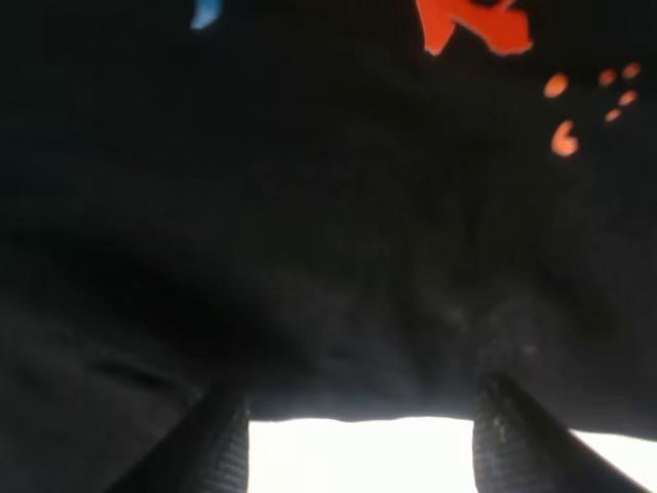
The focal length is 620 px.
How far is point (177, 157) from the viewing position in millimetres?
160

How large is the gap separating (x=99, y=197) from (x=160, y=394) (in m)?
0.062

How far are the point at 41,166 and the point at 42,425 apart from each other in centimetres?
8.5

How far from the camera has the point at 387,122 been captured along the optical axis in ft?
0.511

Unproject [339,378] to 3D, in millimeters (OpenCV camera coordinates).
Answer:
(4, 40, 186)

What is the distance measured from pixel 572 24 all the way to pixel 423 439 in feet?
0.405

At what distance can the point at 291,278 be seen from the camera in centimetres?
17.3

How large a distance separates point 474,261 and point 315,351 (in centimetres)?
5.2

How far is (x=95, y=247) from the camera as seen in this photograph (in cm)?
17.1

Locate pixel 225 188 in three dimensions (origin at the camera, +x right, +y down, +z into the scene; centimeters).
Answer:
(-2.7, -1.4, 16.3)

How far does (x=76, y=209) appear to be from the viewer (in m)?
0.167

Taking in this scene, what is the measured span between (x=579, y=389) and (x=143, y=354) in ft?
0.420

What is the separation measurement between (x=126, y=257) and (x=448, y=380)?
0.099 metres

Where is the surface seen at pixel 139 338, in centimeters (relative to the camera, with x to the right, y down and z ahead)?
(-5.4, 2.8, 18.1)

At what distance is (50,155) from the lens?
161 mm

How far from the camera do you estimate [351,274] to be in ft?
0.566

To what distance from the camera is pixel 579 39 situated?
0.478ft

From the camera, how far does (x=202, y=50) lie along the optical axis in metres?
0.150
